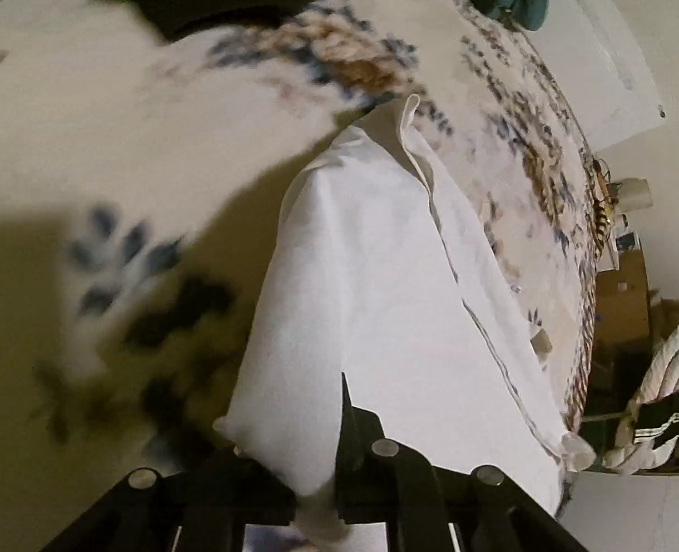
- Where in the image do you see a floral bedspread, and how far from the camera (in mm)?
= (58, 109), 118 mm
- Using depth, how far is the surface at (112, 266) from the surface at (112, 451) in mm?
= 85
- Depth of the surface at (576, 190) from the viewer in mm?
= 651
